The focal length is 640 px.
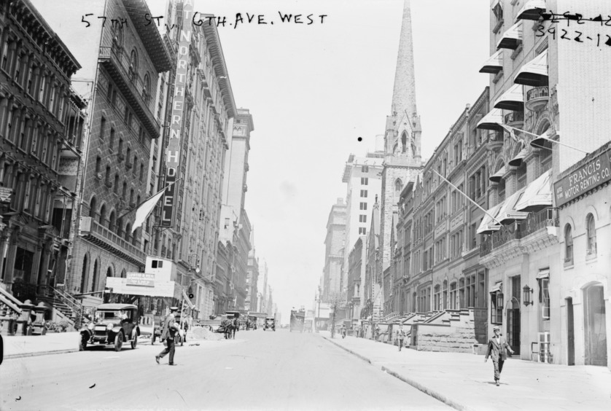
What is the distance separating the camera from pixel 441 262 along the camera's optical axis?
179ft

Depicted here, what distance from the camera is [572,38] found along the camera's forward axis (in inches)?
1132

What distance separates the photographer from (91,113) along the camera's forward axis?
1919 inches

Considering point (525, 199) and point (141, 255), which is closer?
point (525, 199)

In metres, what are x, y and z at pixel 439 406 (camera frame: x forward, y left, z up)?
(13.25, -2.78, -4.17)

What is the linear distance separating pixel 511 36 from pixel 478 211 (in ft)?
41.3

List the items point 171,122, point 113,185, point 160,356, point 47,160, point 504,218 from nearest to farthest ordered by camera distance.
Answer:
point 160,356, point 504,218, point 47,160, point 113,185, point 171,122

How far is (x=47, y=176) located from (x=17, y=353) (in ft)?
72.8

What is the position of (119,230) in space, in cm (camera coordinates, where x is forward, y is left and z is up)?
(5784, 1682, -228)

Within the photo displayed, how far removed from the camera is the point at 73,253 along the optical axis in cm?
4606

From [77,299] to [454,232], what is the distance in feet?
95.5

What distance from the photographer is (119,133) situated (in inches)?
2183

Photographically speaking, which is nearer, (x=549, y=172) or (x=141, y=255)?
(x=549, y=172)

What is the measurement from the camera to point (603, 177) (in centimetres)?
2397

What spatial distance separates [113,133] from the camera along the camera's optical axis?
177 feet

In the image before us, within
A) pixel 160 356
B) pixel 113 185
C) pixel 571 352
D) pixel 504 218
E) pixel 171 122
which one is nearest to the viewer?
pixel 160 356

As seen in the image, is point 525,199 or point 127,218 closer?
point 525,199

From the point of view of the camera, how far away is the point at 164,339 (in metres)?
20.2

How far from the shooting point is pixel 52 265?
4356cm

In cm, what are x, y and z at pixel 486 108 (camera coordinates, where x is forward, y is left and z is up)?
(4353, -1236, 659)

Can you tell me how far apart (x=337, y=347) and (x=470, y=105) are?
20451 millimetres

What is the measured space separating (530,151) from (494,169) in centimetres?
659

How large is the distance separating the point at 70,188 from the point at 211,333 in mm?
15744
